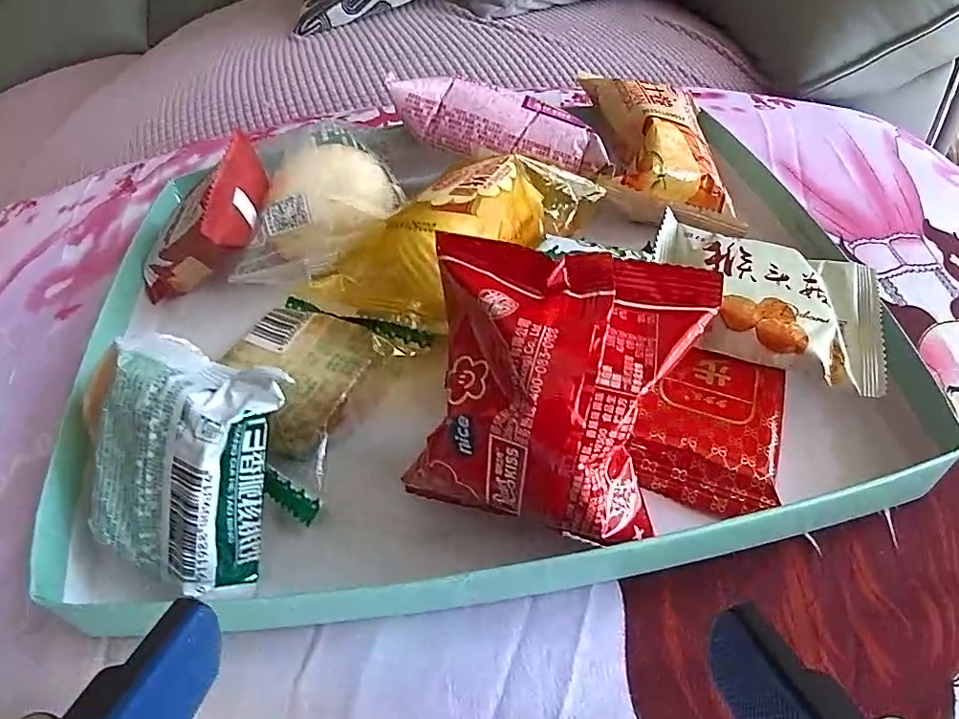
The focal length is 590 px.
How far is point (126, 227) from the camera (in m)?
0.292
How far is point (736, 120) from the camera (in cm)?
30.7
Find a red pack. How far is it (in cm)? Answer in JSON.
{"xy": [544, 387], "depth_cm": 12.4}
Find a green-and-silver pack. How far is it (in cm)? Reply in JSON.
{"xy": [176, 465], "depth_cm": 13.8}
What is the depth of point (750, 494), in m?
0.158
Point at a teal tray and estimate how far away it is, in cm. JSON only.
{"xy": [544, 587], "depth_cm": 14.5}
